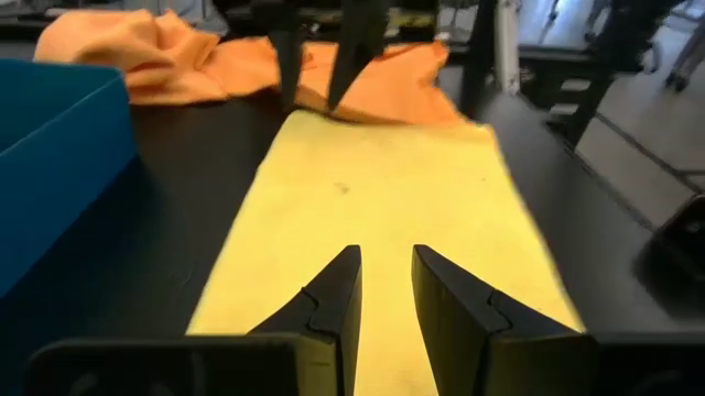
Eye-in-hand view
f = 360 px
What's the image-vertical offset of the orange cloth at (x=182, y=69) from the gripper's line in the wrist camera? No need to be exact. Answer in a sentence.

In the end effector frame, the vertical misalignment between the approach axis and the orange cloth at (x=182, y=69) is 6 centimeters up.

What's the approach-axis offset to the yellow cloth at (x=382, y=187) from the fingertips? No need to be exact. Answer in a sentence.

To be level with the yellow cloth at (x=382, y=187), the gripper must still advance 18 centimeters.

Along the direction of approach, how far does the orange cloth at (x=182, y=69) lie ahead of the tips? No need to be exact. Answer in a sentence.

To be level with the orange cloth at (x=182, y=69), the gripper must still advance 35 centimeters.

Would you say the orange cloth at (x=182, y=69) is left or right of the gripper? Answer in a sentence.

For alignment with the orange cloth at (x=182, y=69), the direction of travel is left.

Please check if the fingers are aligned to the yellow cloth at (x=382, y=187) within 2 centimeters. (Y/N)

N

